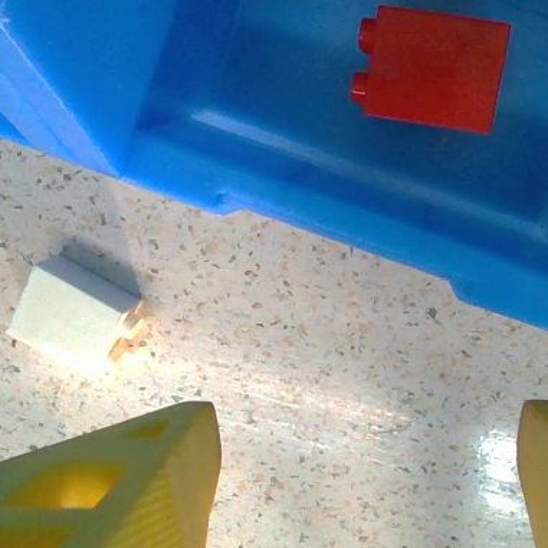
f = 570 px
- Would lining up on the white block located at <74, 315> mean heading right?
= no
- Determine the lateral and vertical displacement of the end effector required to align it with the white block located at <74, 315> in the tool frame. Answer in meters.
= left: 0.108, down: 0.052
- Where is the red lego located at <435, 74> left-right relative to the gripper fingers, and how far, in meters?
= right: 0.020
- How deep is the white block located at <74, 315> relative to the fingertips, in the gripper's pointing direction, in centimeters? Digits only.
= 10.3
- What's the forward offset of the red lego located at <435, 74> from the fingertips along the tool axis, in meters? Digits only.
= 0.098
